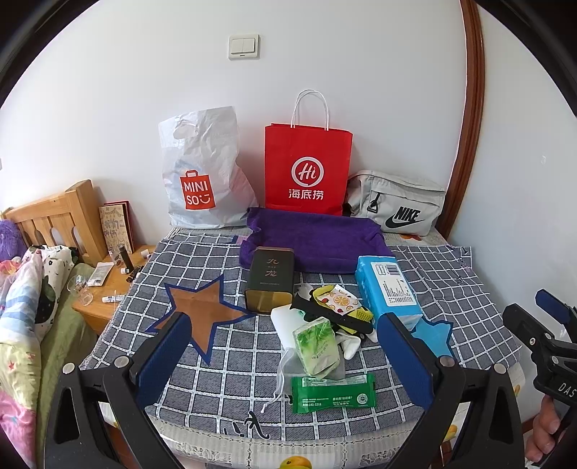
Depth check: is the blue tissue pack located at (x=388, y=289) in front of the checked cloth located at (x=224, y=364) from the camera's point of view? Answer: no
Is it the dark tin located at (x=271, y=278) or the red paper bag located at (x=307, y=170) that's farther from the camera? Answer: red paper bag
Is the purple cloth tray located at (x=314, y=240) more than 100 cm from where the picture was taken? Answer: no
In this image, is the fruit-print sachet located at (x=337, y=298) over 73 cm away from the camera? Answer: no
